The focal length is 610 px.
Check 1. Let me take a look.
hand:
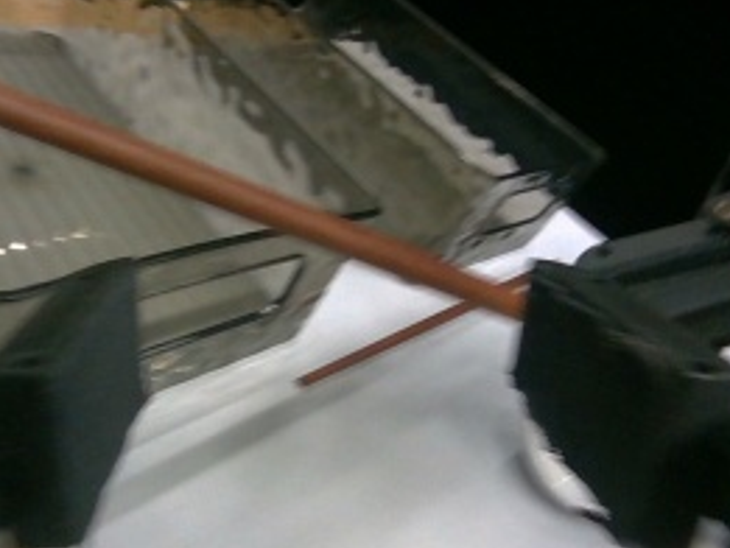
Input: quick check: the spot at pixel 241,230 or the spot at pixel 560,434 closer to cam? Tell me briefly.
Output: The spot at pixel 560,434.
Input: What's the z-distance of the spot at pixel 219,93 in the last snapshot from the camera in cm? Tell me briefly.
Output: About 27.5 centimeters.
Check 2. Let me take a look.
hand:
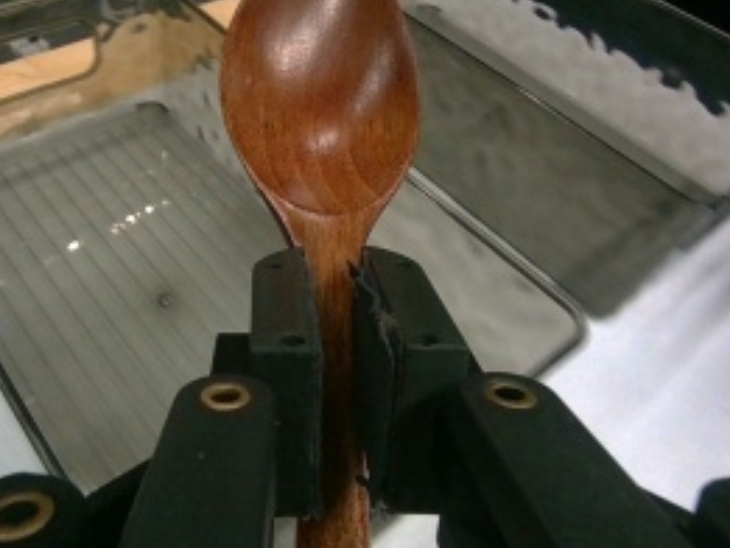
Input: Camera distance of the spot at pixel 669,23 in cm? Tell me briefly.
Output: Roughly 37.2 centimeters.
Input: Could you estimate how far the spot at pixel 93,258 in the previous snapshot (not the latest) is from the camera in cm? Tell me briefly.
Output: I'd estimate 24.4 centimeters.
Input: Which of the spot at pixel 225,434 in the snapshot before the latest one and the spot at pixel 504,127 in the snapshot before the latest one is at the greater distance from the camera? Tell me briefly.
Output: Looks like the spot at pixel 504,127 in the snapshot before the latest one.
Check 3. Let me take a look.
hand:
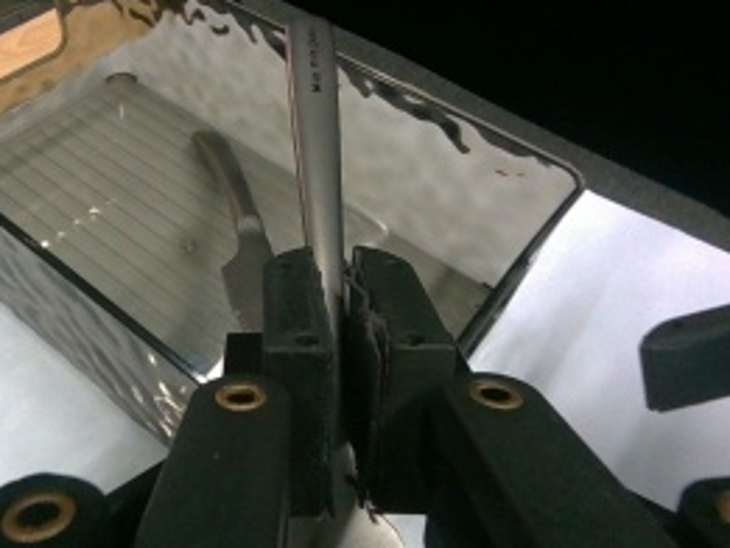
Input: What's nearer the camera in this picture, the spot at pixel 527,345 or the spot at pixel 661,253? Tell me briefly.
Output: The spot at pixel 527,345 sits closer.
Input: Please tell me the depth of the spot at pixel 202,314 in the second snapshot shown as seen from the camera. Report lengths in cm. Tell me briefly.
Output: About 25.8 centimeters.
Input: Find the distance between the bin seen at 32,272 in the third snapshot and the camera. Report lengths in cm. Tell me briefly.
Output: Roughly 18.5 centimeters.
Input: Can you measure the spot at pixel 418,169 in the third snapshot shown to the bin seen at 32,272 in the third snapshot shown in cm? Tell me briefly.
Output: 16.4 centimeters or so.
